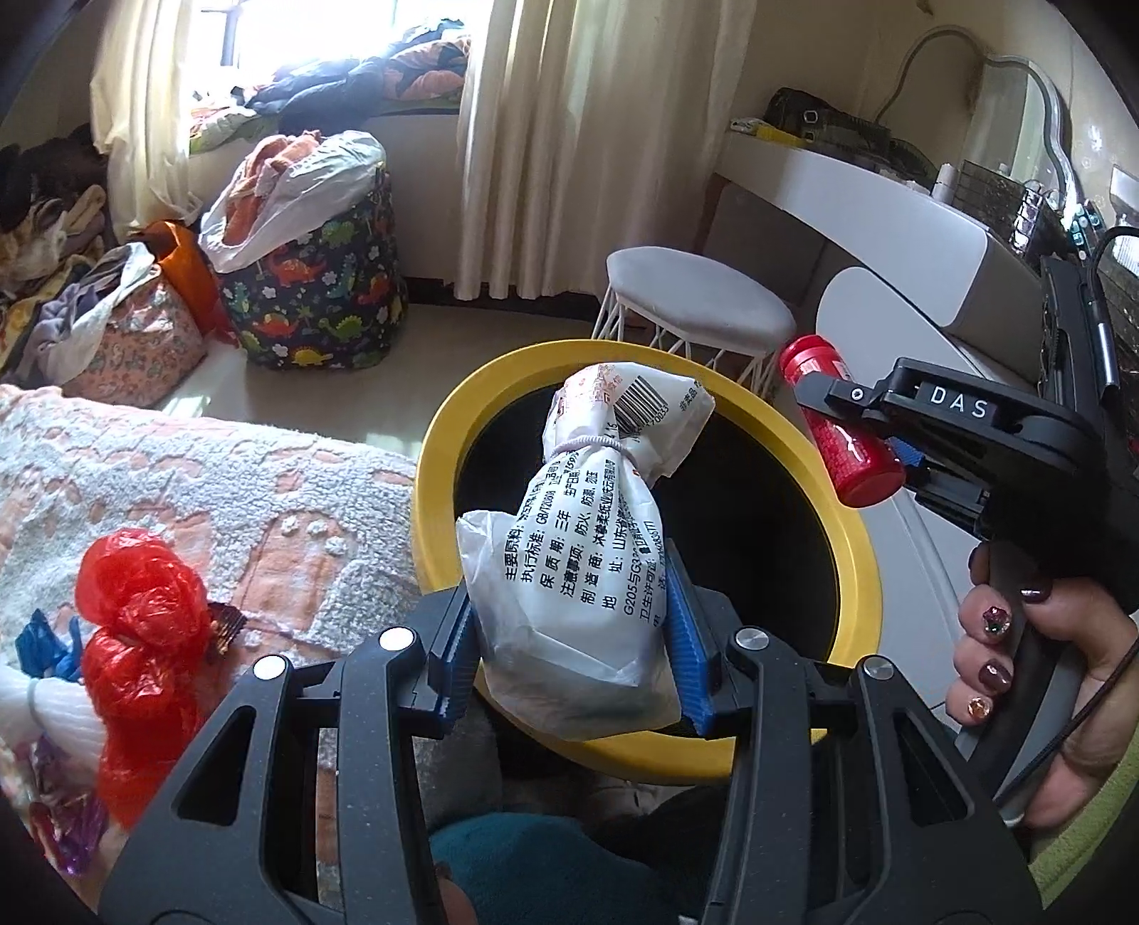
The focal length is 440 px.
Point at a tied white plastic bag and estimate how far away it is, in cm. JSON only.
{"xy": [577, 569], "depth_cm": 10.0}
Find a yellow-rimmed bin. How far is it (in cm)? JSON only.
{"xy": [851, 562], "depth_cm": 22.1}
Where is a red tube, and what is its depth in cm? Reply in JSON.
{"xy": [844, 434], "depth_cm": 15.6}
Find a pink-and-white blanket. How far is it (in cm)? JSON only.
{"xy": [235, 498], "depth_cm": 19.6}
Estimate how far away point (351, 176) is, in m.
0.727
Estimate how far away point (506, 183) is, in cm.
93.1
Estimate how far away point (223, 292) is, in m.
0.797
